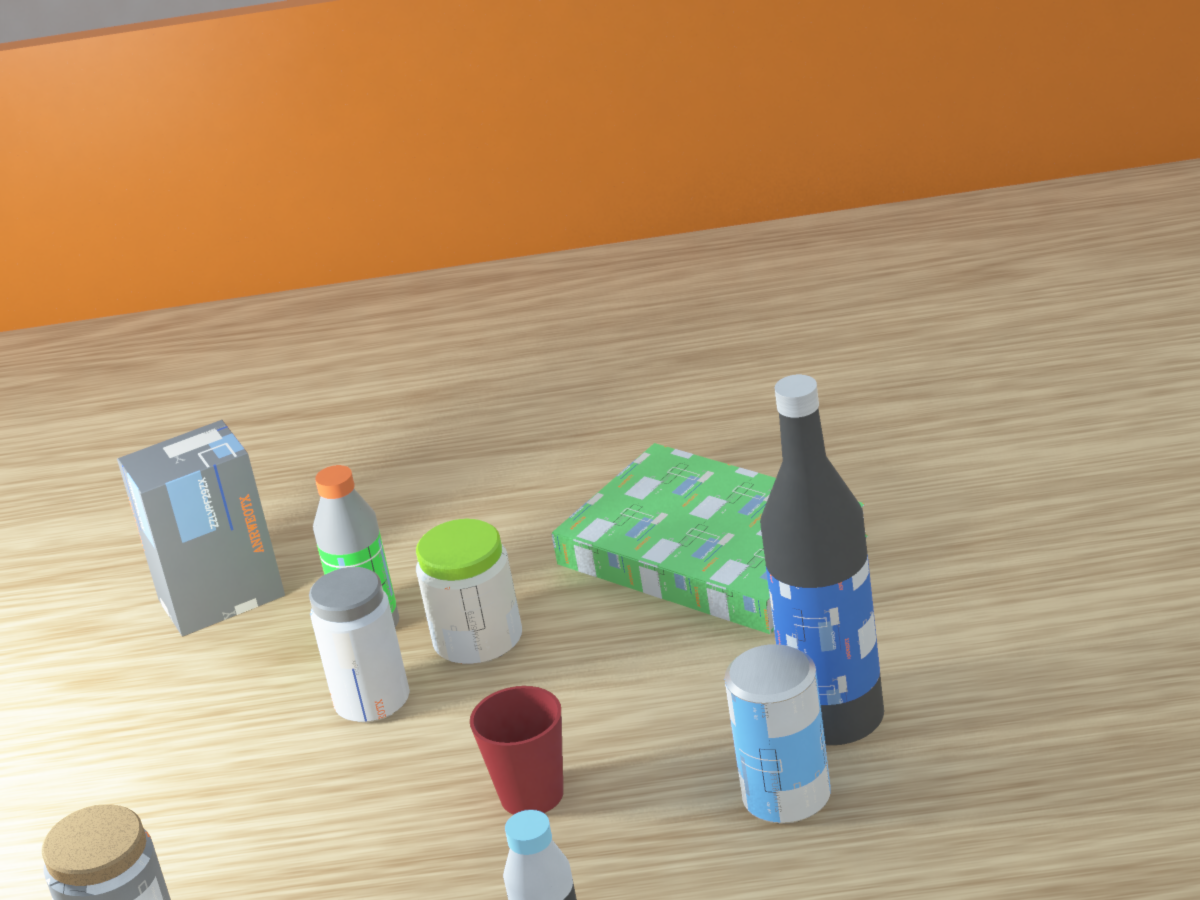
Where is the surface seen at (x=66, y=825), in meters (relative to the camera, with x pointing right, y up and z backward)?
(-0.382, -0.269, -1.842)

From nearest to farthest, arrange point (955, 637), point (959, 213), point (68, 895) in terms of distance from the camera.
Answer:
point (68, 895)
point (955, 637)
point (959, 213)

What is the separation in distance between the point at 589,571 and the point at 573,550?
0.023 metres

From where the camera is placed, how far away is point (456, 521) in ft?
6.901

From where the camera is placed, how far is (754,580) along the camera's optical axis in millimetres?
2092

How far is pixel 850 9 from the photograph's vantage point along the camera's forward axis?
254.4 cm

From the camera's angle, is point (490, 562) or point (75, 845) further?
point (490, 562)

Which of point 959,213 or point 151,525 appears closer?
point 151,525

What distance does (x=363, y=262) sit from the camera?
267.8 cm

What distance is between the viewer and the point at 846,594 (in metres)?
1.885

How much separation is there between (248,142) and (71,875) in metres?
1.004

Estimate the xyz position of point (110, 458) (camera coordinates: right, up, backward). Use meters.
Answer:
(-0.469, -0.008, -2.461)

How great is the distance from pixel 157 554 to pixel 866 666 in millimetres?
618

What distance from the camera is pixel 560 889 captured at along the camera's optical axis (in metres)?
1.734

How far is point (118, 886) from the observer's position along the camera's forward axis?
180.9cm

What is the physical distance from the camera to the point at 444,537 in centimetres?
208.6

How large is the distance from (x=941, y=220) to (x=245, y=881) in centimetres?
107.9
